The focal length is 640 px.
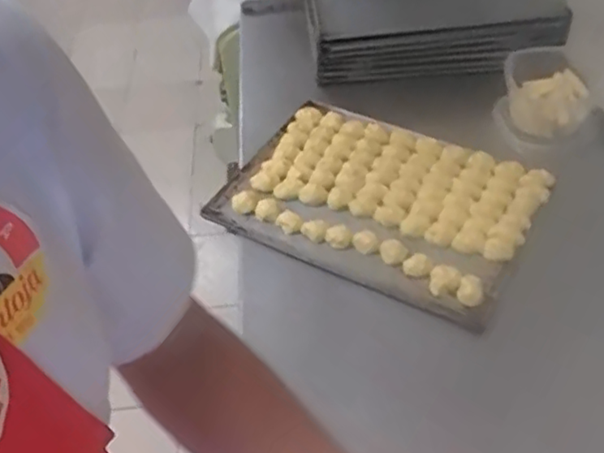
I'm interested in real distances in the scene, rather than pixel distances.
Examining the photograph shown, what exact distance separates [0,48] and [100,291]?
130mm

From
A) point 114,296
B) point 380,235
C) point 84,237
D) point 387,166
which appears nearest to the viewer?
point 84,237

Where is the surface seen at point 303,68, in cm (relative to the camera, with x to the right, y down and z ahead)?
(0.3, -35.5, 144.4)

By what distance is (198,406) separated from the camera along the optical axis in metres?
0.503

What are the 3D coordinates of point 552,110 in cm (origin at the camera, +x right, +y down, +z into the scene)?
(41.5, -19.2, 106.5)

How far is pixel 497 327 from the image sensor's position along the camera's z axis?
0.933 metres

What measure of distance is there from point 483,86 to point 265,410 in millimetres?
835

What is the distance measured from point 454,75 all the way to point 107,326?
3.264 ft

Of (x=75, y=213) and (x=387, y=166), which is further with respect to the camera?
(x=387, y=166)

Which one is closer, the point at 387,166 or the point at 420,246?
the point at 420,246

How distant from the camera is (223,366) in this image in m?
0.500

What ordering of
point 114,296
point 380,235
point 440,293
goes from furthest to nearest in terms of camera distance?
point 380,235 > point 440,293 > point 114,296

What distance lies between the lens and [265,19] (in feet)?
5.093

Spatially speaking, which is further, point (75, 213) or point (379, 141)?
point (379, 141)

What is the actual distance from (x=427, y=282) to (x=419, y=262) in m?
0.029

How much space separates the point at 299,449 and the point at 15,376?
0.271 m

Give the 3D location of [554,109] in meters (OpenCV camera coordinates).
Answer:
(0.417, -0.194, 1.064)

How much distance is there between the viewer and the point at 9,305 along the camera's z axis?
26.4 cm

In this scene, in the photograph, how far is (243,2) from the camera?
5.196 feet

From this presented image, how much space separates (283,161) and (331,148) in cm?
9.2

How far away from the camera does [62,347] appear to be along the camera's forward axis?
1.090 ft

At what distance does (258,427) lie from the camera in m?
0.493

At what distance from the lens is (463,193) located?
96.3 centimetres
